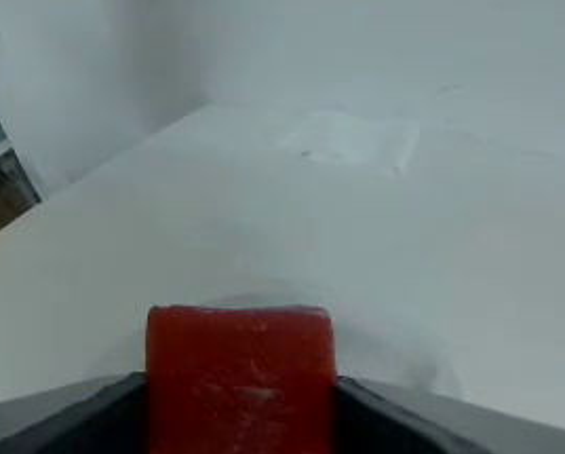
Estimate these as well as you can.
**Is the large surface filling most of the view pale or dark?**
Pale

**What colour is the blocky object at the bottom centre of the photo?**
Red

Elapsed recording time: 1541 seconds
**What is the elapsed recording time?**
The elapsed recording time is 1541 seconds.

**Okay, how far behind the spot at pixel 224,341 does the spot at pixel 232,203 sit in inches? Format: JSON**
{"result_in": 6.5}

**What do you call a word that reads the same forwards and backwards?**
A palindrome

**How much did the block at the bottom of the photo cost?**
Can't tell from the photo

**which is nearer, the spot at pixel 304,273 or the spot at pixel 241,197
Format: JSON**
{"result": "spot at pixel 304,273"}

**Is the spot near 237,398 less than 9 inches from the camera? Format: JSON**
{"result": true}

